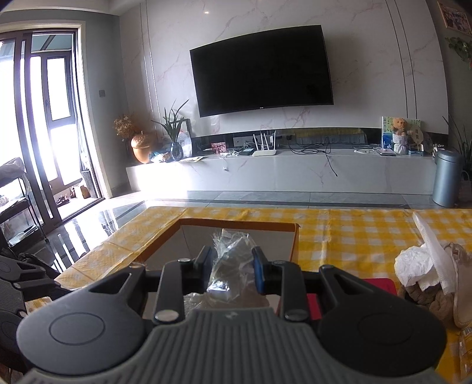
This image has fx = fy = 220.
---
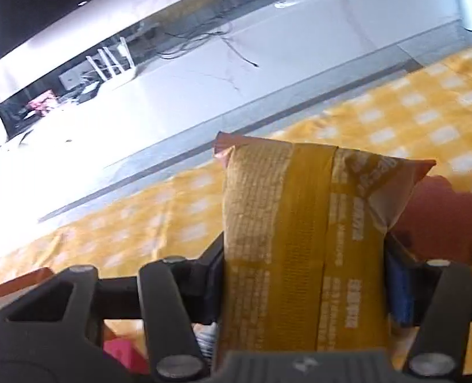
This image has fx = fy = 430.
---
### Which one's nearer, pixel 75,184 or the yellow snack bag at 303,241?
The yellow snack bag at 303,241

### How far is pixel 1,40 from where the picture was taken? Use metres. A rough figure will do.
1.7 m

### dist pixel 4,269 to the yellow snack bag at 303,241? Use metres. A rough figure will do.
0.7 m

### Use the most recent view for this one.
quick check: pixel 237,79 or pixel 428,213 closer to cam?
Pixel 428,213

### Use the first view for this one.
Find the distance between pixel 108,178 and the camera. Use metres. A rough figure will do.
2.3 m

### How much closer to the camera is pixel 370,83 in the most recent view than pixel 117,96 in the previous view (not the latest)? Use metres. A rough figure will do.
0.8 m

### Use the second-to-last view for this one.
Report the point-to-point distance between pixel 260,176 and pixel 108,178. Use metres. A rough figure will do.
1.8 m

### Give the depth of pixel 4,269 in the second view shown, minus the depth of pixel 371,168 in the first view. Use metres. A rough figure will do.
-0.7 m

